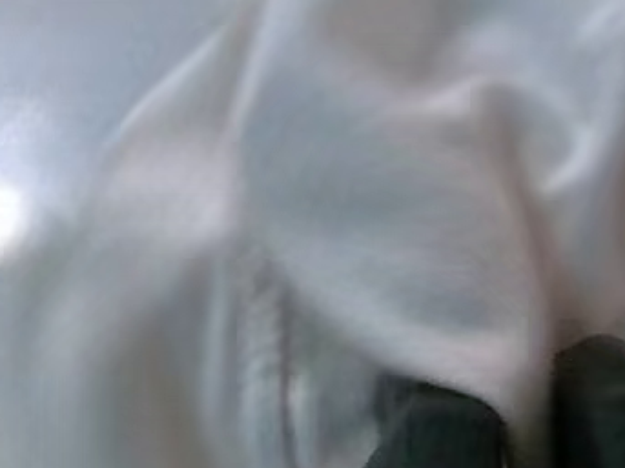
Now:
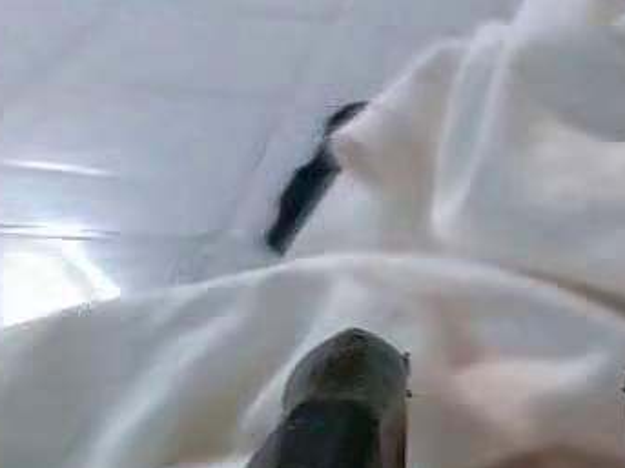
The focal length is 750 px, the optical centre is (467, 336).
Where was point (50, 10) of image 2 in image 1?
out of view
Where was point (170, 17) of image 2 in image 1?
out of view
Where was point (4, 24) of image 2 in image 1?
out of view
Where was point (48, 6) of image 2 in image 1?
out of view
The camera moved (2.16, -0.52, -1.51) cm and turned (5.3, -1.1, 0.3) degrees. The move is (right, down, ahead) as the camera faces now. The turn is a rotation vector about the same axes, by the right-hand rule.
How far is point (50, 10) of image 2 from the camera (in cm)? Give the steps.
Same point in image 1: out of view, so can't triangulate
Depth ~ 34.7 cm
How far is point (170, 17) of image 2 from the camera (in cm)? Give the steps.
Same point in image 1: out of view, so can't triangulate
Depth ~ 36.8 cm
